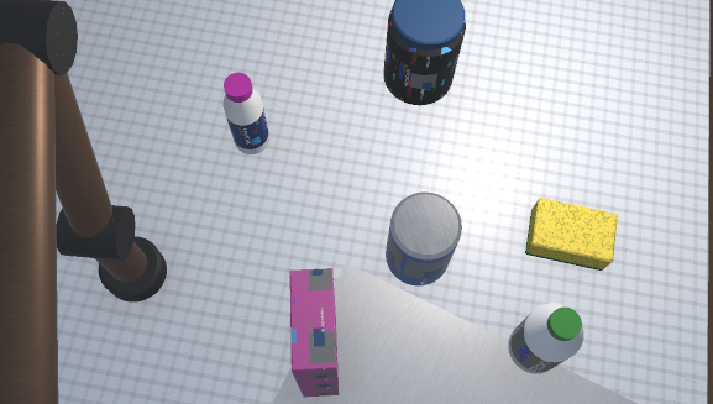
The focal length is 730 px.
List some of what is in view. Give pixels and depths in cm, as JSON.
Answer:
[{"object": "can", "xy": [421, 237], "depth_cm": 74.7}, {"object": "sponge", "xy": [571, 234], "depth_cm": 82.7}, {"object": "bottle", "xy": [245, 114], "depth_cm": 81.0}]

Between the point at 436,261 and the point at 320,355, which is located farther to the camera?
the point at 436,261

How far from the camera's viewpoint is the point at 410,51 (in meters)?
0.817

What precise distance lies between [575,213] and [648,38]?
11.75 inches

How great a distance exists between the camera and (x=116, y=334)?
0.818 metres

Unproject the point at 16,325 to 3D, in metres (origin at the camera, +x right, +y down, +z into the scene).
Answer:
(-0.210, 0.076, 0.456)

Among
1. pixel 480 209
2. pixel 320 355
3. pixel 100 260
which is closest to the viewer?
pixel 320 355

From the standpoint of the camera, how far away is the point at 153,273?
0.807 m

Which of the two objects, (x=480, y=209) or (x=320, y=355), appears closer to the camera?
(x=320, y=355)

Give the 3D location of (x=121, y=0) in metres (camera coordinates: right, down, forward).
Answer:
(-0.314, -0.270, 0.981)

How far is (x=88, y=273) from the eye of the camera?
843mm

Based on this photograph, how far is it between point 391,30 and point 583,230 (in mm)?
315

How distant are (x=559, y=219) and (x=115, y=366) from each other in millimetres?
519

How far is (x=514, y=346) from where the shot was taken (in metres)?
0.787

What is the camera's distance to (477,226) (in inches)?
34.20

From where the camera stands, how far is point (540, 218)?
833 mm

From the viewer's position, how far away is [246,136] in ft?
2.799

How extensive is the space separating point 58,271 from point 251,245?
0.221m
